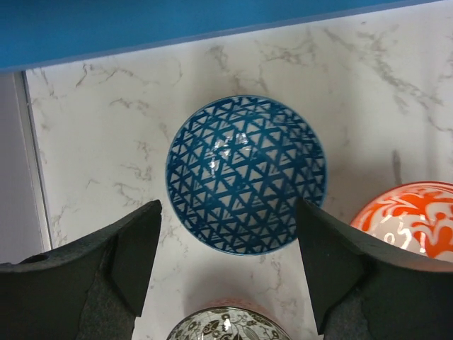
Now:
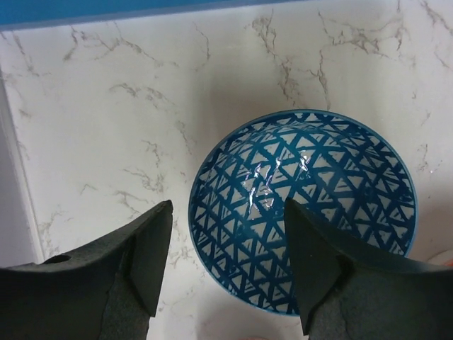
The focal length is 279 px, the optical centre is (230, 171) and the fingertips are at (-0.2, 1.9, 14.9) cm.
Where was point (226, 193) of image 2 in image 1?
[197, 171]
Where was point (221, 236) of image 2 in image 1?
[193, 201]
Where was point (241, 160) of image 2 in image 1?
[206, 144]
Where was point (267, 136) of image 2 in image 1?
[222, 123]
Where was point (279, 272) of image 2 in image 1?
[241, 230]
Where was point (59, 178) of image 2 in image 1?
[69, 177]
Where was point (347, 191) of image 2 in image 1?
[288, 163]
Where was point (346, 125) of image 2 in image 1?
[268, 103]
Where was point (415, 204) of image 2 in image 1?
[324, 155]
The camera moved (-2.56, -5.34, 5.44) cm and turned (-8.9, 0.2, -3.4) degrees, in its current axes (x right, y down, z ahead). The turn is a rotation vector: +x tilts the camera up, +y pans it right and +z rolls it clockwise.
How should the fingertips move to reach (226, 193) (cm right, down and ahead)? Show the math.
Same point in image 1: (197, 171)
Lens distortion: small
Without the rotation = (197, 171) rotated by (8.9, -0.2, 3.4) degrees = (197, 125)
Shift in y = 125 - 193 = -68 px
Pixels from centre = 125 - 171 = -46 px
Depth = (focal length * move down - pixels from centre * move ahead) / shift = (279 * (-5.34) - (-46) * 5.44) / (-68) = (-1489.86 - (-250.24)) / (-68) = -1239.62 / (-68) = 18.2 cm
Right of the camera = (x - centre x) * depth / focal length = (226 - 230) * 18.2 / 279 = -0.3 cm
Down from the camera = (y - centre y) * depth / focal length = (193 - 171) * 18.2 / 279 = 1.4 cm
From the fingertips = (right, down, depth) - fingertips = (-0.3, 1.4, 18.2) - (-0.2, 1.9, 14.9) = (-0.1, -0.5, 3.3) cm
Between the fingers? no
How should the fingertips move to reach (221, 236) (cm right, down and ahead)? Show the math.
Same point in image 1: (193, 201)
Lens distortion: small
Without the rotation = (193, 201) rotated by (8.9, -0.2, 3.4) degrees = (192, 155)
Shift in y = 155 - 236 = -81 px
Pixels from centre = 155 - 171 = -16 px
Depth = (focal length * move down - pixels from centre * move ahead) / shift = (279 * (-5.34) - (-16) * 5.44) / (-81) = (-1489.86 - (-87.04)) / (-81) = -1402.82 / (-81) = 17.3 cm
Right of the camera = (x - centre x) * depth / focal length = (221 - 230) * 17.3 / 279 = -0.6 cm
Down from the camera = (y - centre y) * depth / focal length = (236 - 171) * 17.3 / 279 = 4.0 cm
From the fingertips = (right, down, depth) - fingertips = (-0.6, 4.0, 17.3) - (-0.2, 1.9, 14.9) = (-0.4, 2.1, 2.4) cm
Between the fingers? no
